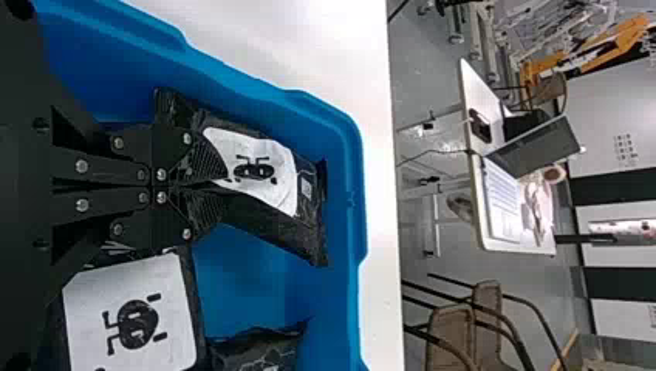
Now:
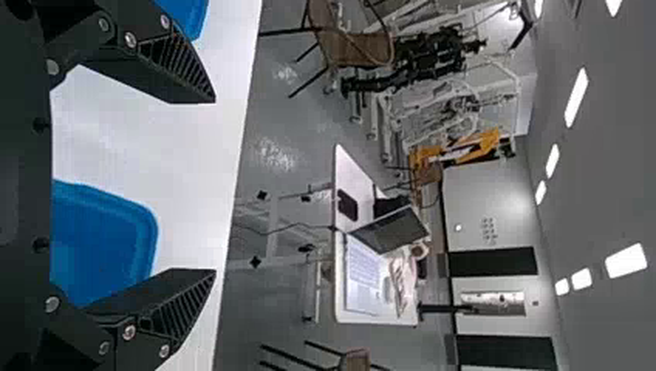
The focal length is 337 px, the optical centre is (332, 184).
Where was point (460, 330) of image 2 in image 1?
[587, 262]
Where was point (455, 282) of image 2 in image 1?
[580, 211]
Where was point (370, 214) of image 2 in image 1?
[501, 135]
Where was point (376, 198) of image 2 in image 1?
[505, 117]
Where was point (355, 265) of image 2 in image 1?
[494, 190]
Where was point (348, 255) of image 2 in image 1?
[488, 180]
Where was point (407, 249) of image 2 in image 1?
[540, 173]
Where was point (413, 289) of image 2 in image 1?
[550, 216]
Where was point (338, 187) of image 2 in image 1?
[469, 107]
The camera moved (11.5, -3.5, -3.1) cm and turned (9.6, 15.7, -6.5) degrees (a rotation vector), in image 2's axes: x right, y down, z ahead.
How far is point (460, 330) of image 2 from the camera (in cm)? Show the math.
Same point in image 1: (587, 262)
Lens distortion: small
Corrected for the turn = (587, 262) rotated by (-9.6, -15.7, 6.5) degrees = (462, 330)
Shift in x = 462 - 460 = 2 px, too small to triangulate
Depth ≈ 831.1 cm
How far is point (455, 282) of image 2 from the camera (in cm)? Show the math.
Same point in image 1: (580, 211)
Lens distortion: small
Corrected for the turn = (580, 211) rotated by (-9.6, -15.7, 6.5) degrees = (457, 282)
Shift in x = 457 - 455 = 2 px, too small to triangulate
Depth ≈ 836.8 cm
